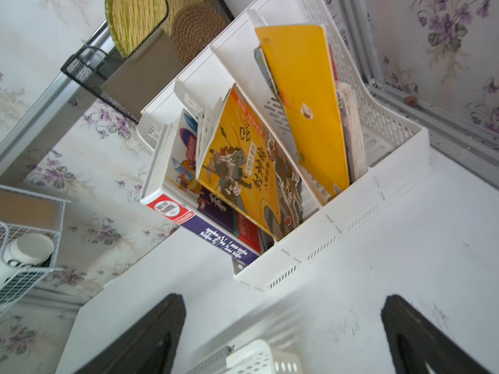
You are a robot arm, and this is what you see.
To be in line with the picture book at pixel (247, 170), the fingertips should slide 4.5 centimeters left.
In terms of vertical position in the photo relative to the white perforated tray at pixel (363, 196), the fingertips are further down.
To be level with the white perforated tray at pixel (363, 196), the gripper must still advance 20.4 centimeters.
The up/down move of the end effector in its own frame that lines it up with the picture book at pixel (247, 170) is 2.1 centimeters down.
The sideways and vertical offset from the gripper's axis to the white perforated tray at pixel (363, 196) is 11.9 centimeters right and 6.1 centimeters down.
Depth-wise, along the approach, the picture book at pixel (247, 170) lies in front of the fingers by 19.7 centimeters.
